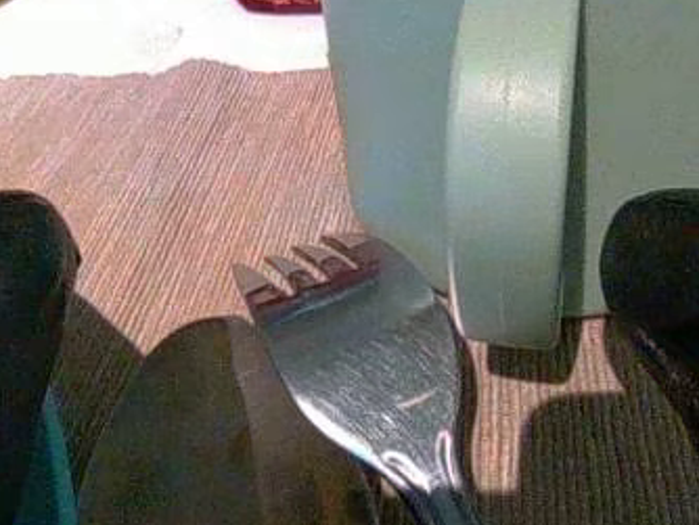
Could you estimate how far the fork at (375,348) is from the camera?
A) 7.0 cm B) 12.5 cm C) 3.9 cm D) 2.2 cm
B)
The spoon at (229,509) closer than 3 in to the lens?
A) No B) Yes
A)
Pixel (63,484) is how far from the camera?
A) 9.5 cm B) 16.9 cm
A)
